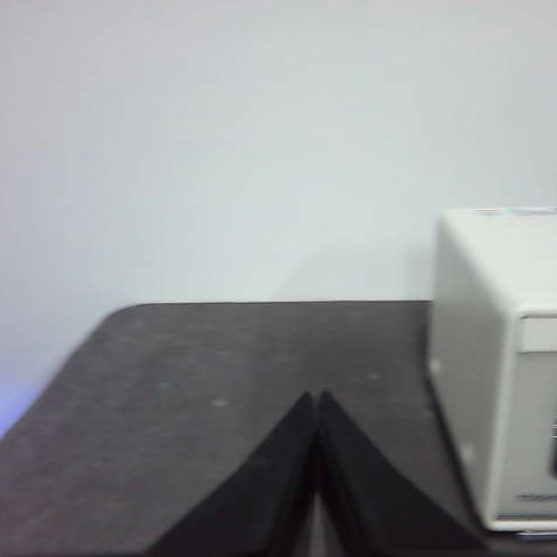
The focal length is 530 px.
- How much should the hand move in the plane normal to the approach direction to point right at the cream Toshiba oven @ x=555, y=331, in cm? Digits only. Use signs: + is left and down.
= (-13.9, 6.6)
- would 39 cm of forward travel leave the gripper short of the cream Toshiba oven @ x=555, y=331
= No
